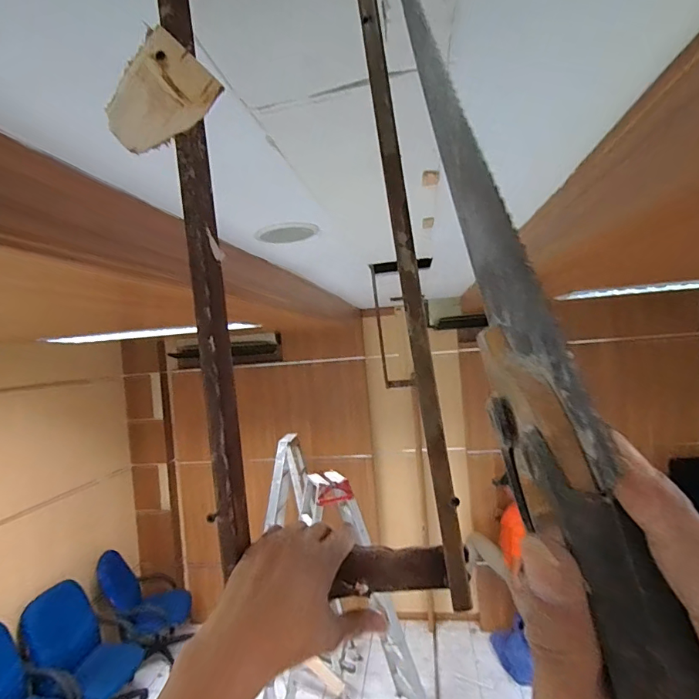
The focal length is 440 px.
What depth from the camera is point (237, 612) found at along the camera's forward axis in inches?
12.18

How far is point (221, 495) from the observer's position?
0.36 metres

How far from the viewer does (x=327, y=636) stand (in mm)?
328

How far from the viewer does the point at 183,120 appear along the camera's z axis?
0.35 metres

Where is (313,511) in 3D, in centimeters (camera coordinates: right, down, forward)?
(-21.8, 98.7, 265.1)

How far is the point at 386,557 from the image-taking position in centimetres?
37.0

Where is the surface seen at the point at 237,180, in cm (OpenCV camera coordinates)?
(-28.8, -43.4, 111.7)

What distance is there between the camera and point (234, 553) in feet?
1.17

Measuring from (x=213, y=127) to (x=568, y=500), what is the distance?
110.0cm

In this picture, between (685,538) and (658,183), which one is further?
(658,183)

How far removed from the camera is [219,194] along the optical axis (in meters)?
1.11

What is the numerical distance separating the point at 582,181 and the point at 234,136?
79.1 centimetres

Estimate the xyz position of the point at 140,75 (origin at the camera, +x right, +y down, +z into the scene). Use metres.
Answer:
(-0.166, -0.219, 0.348)

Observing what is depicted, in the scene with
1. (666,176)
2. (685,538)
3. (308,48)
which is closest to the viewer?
(685,538)

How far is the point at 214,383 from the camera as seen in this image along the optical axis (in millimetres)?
358

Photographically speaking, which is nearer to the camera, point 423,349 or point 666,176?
point 423,349

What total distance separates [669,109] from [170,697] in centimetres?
82.8

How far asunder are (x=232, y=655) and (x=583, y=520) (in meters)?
0.26

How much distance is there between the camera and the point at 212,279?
1.187 feet

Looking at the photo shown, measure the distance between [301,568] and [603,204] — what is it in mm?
840

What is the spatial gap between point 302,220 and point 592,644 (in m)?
1.27

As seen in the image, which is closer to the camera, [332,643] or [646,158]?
[332,643]

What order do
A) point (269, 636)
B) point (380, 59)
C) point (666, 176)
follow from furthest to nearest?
point (666, 176) > point (380, 59) > point (269, 636)
